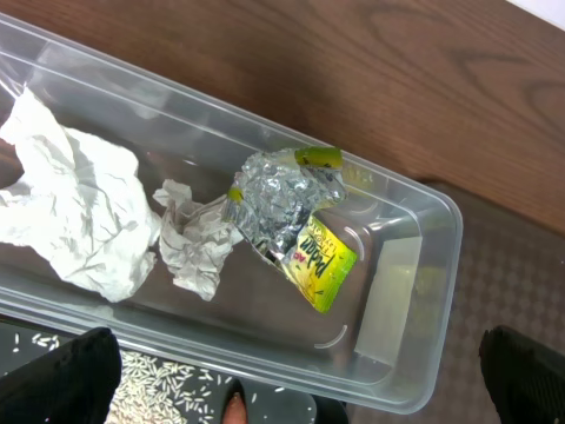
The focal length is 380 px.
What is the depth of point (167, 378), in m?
0.26
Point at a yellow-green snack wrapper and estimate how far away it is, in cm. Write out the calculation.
Location: (317, 263)
Opposite edges: (301, 291), (336, 236)
Span in pixels = sqrt((336 - 301)**2 + (291 - 236)**2) = 65 px
Real span ~ 5.3 cm
Distance = focal length * real span / span in pixels = 380 * 5.3 / 65 = 31.0 cm
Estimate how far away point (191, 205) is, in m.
0.25
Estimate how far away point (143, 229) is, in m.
0.25
